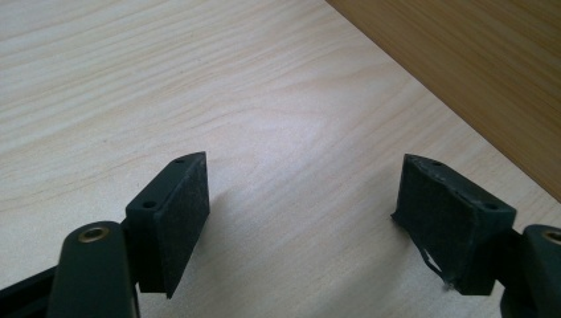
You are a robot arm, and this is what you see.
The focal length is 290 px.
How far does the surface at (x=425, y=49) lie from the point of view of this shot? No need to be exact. Roughly 12 centimetres.
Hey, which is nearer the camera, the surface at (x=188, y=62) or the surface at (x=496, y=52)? Closer: the surface at (x=496, y=52)
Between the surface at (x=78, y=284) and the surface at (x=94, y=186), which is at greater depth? The surface at (x=94, y=186), it's more distant.
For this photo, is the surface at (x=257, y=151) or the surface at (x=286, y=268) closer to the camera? The surface at (x=286, y=268) is closest.
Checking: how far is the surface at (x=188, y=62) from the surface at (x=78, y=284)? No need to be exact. Around 12 centimetres.
